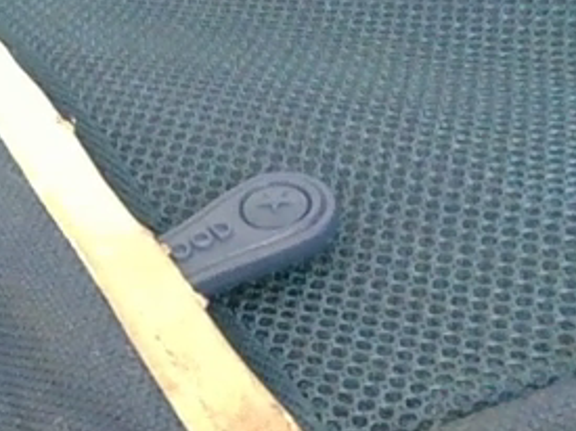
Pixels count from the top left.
Are the camera and the spot at pixel (348, 417) less than 1in apart? True or false?
False.
depth of the spot at pixel (334, 306)
Approx. 3.7in.
Depth reading at the spot at pixel (237, 302)?
Approx. 3.8in.
what is distance between the spot at pixel (334, 306) and the spot at pixel (237, 302)
Approx. 0.4in.
Camera-to-spot at pixel (409, 239) range?
Approx. 4.1in.
I'd like the distance from the camera to the spot at pixel (426, 363).
Approx. 3.4in.
Is it more than 2in from the camera to the spot at pixel (267, 394)? True or false?
True.
What is the distance between the camera and the spot at pixel (70, 256)?
Approx. 3.8in.
